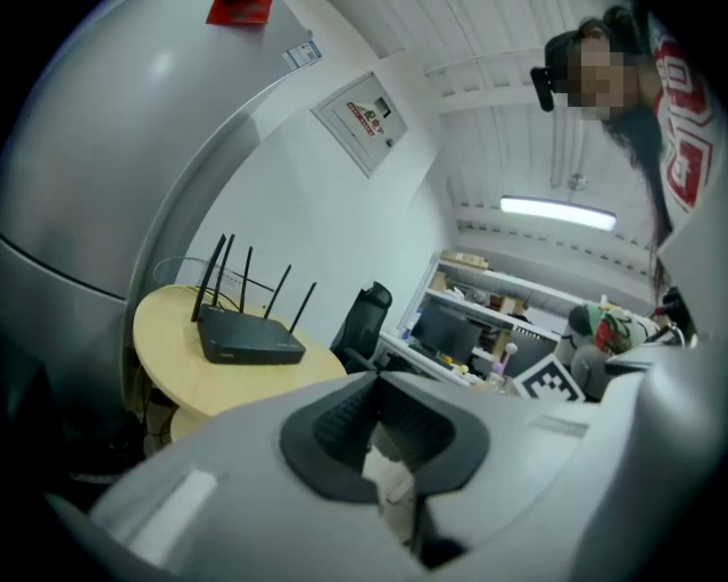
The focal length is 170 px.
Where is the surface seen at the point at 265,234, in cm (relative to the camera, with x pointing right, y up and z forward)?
(-39.8, 21.0, 59.6)

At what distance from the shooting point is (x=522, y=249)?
182.2 centimetres

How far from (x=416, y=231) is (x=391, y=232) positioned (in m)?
0.68

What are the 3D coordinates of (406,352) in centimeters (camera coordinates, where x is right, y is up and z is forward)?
(31.2, -51.9, 130.8)

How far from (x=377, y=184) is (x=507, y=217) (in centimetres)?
199.2

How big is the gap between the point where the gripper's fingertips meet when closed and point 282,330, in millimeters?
414

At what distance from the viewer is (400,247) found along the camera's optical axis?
152.4 centimetres

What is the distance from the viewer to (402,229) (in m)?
1.46

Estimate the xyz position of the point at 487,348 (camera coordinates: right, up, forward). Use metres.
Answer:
(1.373, -0.691, 1.678)

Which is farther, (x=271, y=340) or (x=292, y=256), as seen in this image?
(x=292, y=256)

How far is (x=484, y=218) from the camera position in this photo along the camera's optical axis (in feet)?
6.58

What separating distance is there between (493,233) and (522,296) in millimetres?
1133

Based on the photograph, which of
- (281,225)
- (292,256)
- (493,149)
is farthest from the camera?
(493,149)

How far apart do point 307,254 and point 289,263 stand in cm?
9.2

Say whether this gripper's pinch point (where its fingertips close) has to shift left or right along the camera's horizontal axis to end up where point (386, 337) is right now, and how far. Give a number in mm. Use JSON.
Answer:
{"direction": "right", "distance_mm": 153}

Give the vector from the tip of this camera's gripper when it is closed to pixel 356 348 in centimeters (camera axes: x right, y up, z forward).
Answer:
(-8.8, -38.0, 108.5)

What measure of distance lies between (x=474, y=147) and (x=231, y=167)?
6.554 feet

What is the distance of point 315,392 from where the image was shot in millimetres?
77

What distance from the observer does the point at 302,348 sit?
39.7cm

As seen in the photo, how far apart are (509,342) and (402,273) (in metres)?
1.08

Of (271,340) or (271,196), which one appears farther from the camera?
(271,196)

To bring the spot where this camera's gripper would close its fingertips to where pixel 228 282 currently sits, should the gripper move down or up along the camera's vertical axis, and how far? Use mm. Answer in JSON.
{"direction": "up", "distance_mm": 76}

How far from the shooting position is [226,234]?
49.9 centimetres

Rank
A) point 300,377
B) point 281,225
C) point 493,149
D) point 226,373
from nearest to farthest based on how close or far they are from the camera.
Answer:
1. point 226,373
2. point 300,377
3. point 281,225
4. point 493,149

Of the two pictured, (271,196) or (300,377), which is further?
(271,196)

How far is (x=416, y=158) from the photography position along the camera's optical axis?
996 millimetres

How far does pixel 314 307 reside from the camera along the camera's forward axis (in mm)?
859
